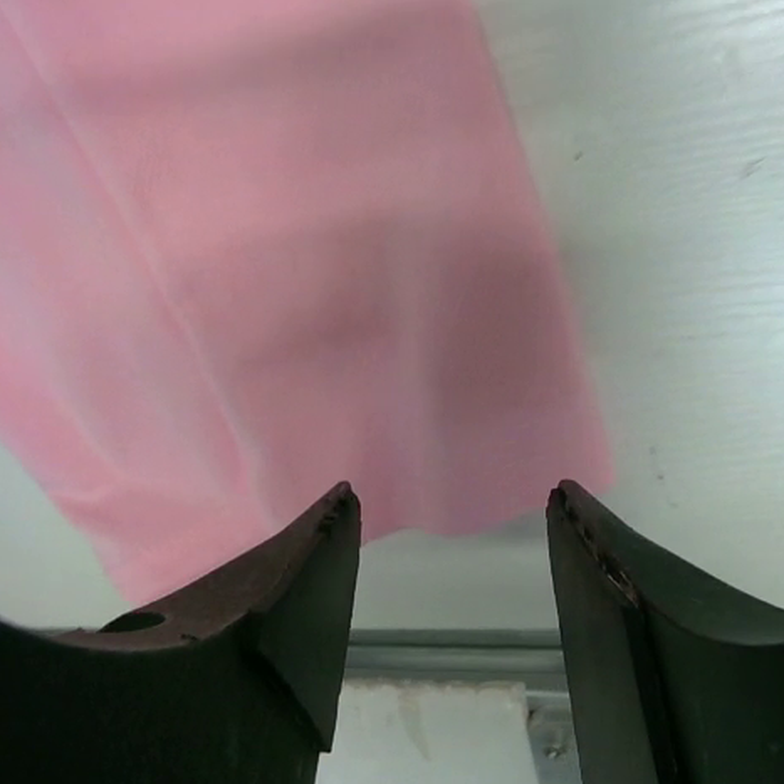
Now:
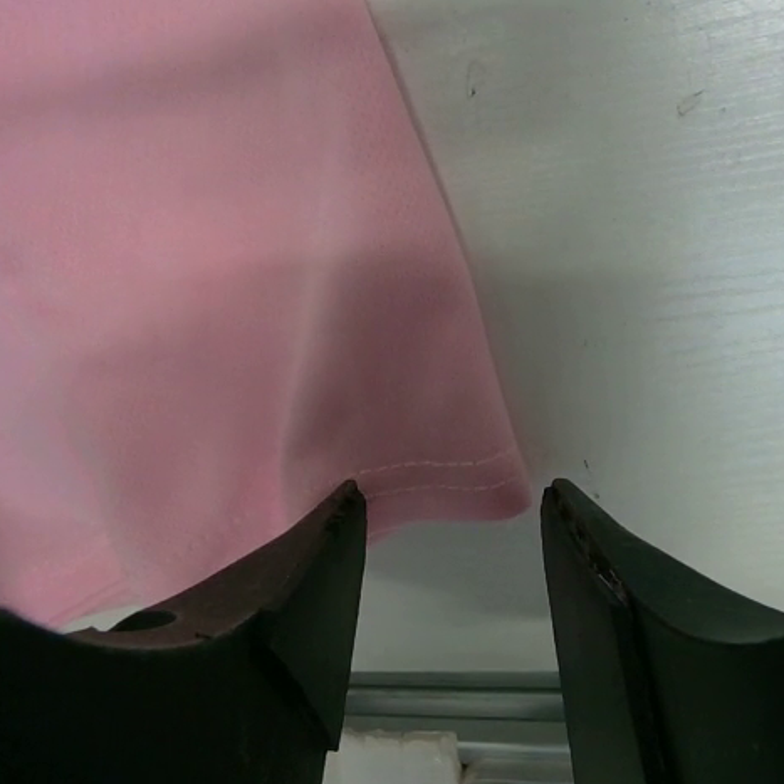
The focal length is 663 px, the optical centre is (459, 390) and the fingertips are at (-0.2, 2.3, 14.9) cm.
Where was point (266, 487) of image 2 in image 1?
[386, 457]
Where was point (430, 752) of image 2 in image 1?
[502, 699]
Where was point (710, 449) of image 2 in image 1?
[757, 437]
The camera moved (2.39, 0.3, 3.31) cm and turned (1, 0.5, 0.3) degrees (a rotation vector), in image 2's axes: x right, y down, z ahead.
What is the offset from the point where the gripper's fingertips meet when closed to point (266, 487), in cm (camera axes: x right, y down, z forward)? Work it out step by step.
In image 1: (386, 457)
Lens distortion: small
With the camera's turn undone = (386, 457) rotated by (-1, -0.5, -0.3) degrees = (380, 469)
Parallax in x = 380 - 266 = 114 px
Pixels from centre = 380 - 459 = -79 px
Depth = (focal length * move right - pixels from centre * move ahead) / parallax = (663 * 2.39 - (-79) * 3.31) / 114 = (1584.57 - (-261.49)) / 114 = 1846.06 / 114 = 16.2 cm
Right of the camera = (x - centre x) * depth / focal length = (266 - 459) * 16.2 / 663 = -4.7 cm
Down from the camera = (y - centre y) * depth / focal length = (487 - 390) * 16.2 / 663 = 2.4 cm
From the fingertips = (right, down, depth) - fingertips = (-4.7, 2.4, 16.2) - (-0.2, 2.3, 14.9) = (-4.5, 0.1, 1.3) cm
If I closed now, would that point be between the fingertips? maybe
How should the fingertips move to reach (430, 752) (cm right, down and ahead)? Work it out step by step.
In image 1: (502, 699)
Lens distortion: small
With the camera's turn undone = (502, 699) rotated by (-1, -0.5, -0.3) degrees = (498, 713)
Parallax in x = 498 - 430 = 68 px
Pixels from centre = 498 - 459 = 39 px
Depth = (focal length * move right - pixels from centre * move ahead) / parallax = (663 * 2.39 - 39 * 3.31) / 68 = (1584.57 - 129.09) / 68 = 1455.48 / 68 = 21.4 cm
Right of the camera: about -0.9 cm
Down from the camera: about 11.9 cm
From the fingertips = (right, down, depth) - fingertips = (-0.9, 11.9, 21.4) - (-0.2, 2.3, 14.9) = (-0.7, 9.6, 6.5) cm
If I closed now, would that point be between the fingertips? no
